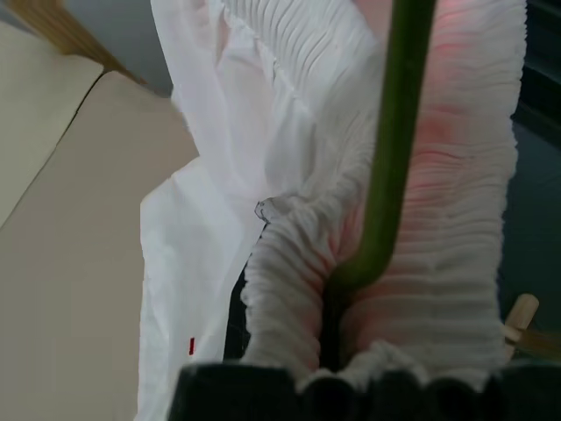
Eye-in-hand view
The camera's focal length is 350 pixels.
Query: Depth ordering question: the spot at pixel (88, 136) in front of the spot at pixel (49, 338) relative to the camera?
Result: No.
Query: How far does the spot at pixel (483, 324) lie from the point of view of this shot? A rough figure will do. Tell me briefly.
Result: From where the picture was taken, the spot at pixel (483, 324) is about 9cm away.
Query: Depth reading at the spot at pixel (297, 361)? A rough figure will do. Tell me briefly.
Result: The spot at pixel (297, 361) lies at roughly 8cm from the camera.
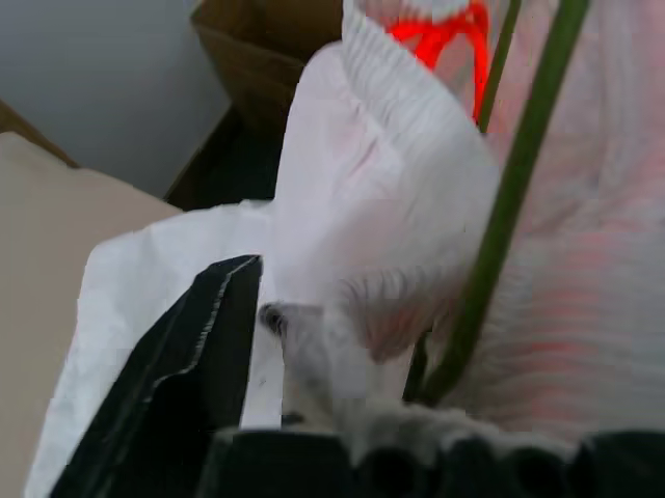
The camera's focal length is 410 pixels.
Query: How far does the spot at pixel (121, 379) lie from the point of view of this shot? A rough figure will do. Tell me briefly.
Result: From where the picture was taken, the spot at pixel (121, 379) is about 6cm away.
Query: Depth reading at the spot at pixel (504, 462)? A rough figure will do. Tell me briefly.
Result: The spot at pixel (504, 462) lies at roughly 4cm from the camera.
